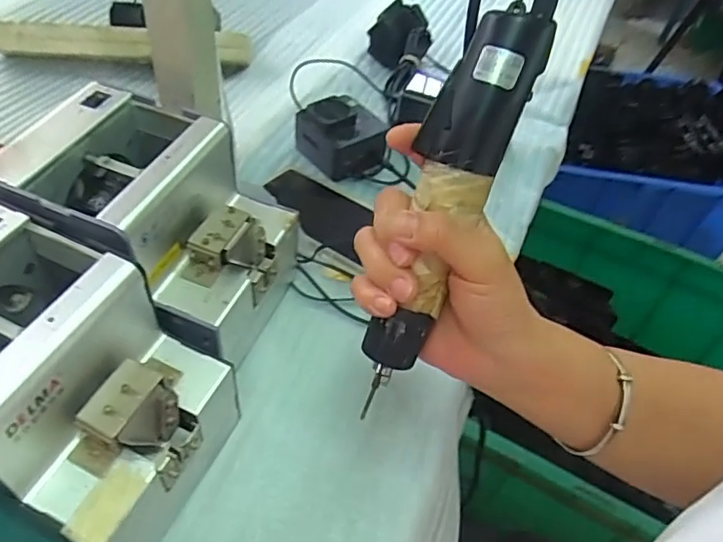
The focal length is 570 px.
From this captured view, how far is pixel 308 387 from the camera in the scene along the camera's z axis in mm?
435

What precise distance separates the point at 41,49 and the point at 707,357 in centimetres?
112.4

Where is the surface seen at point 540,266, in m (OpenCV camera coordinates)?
(0.314, -0.007, 1.027)

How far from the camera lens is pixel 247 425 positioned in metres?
0.404

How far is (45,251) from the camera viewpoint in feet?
1.129

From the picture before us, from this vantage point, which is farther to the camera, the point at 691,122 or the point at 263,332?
the point at 691,122

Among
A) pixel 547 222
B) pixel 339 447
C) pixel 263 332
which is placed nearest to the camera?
pixel 339 447

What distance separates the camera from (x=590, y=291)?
3.381ft

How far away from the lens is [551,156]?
655 millimetres

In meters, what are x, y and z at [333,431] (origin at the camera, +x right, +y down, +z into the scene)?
(-0.021, 0.118, 0.420)

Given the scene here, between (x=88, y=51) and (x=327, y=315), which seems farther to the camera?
(x=88, y=51)

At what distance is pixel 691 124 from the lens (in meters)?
1.448

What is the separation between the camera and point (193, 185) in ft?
1.457

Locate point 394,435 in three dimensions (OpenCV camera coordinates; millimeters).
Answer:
(24, 121, 424)

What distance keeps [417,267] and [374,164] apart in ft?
1.018

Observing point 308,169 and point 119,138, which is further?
point 308,169

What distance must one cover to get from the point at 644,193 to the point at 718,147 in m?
0.268

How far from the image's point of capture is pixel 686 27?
194.9cm

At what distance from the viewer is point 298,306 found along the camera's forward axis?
0.488 metres

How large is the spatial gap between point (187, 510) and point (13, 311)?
0.171 metres

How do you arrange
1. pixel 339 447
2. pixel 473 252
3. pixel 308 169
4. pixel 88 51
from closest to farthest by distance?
pixel 473 252, pixel 339 447, pixel 308 169, pixel 88 51

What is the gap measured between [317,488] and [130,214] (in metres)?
0.220

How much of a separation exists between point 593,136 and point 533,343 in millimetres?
1223
